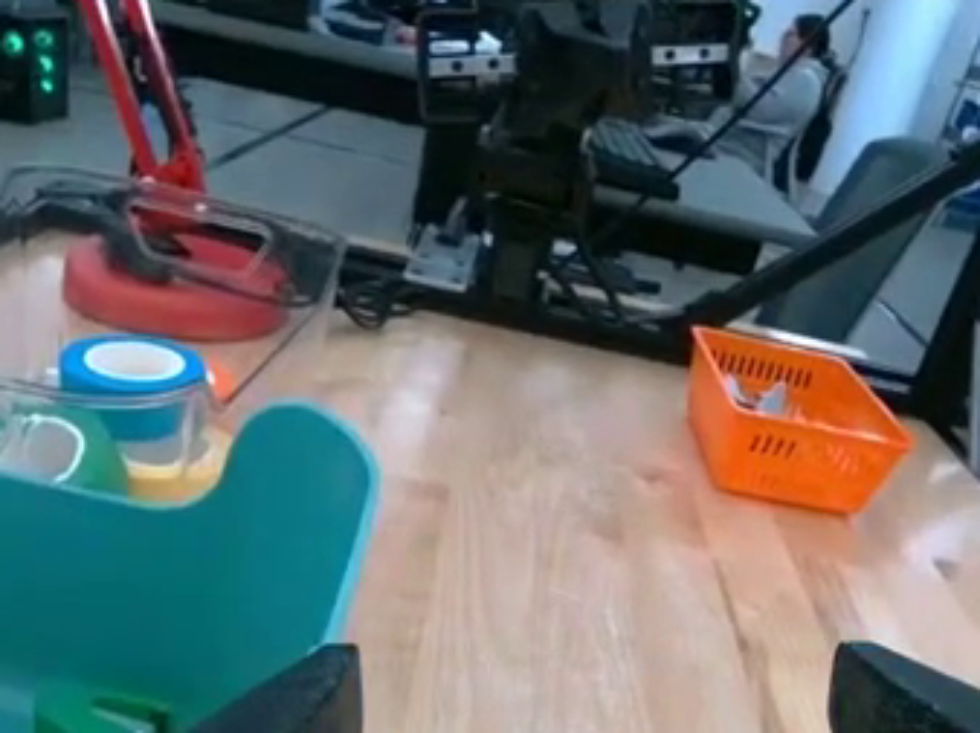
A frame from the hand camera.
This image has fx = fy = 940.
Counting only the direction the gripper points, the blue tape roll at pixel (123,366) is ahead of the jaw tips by 12.0 inches.
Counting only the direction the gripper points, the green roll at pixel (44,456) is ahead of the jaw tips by 6.8 inches.
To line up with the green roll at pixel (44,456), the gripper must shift left.
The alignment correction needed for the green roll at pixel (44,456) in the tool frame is 5.9 inches to the left and 1.0 inches down.
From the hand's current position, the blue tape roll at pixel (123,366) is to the left.
